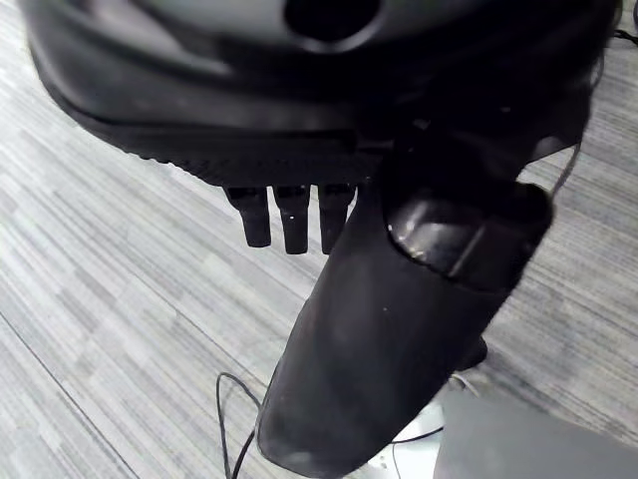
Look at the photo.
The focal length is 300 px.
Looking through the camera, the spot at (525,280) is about 58.6cm away.
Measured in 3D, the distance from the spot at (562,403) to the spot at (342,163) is 69.5cm.
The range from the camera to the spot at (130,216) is 83.7cm.
